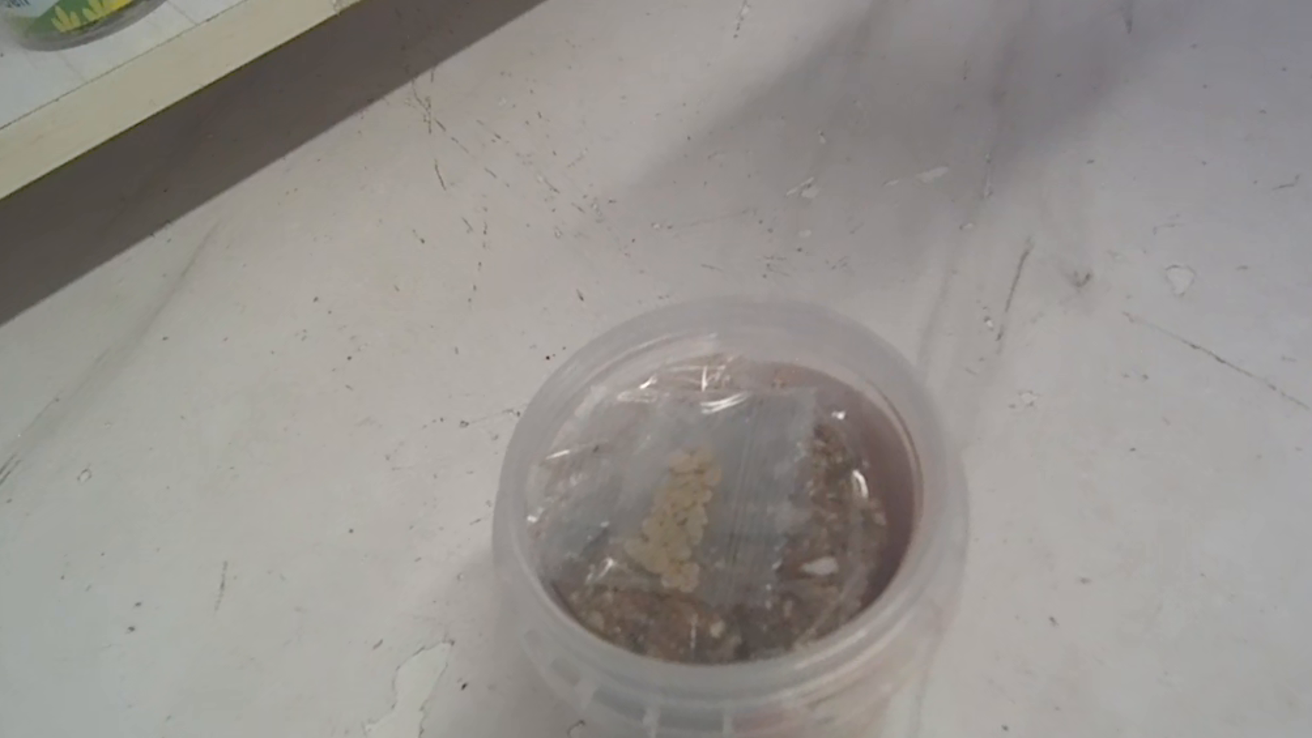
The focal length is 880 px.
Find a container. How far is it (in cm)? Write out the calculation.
Pixel: (674, 506)
Edges: (605, 732), (859, 327)
Size in the image = √((859 - 605)² + (732 - 327)²) = 478 px
Real size ≈ 7.1 cm
Depth = focal length · real size / size in the image = 880 · 7.1 / 478 = 13.1 cm
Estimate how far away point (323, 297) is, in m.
0.278
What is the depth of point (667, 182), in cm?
28.4
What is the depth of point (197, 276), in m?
0.296
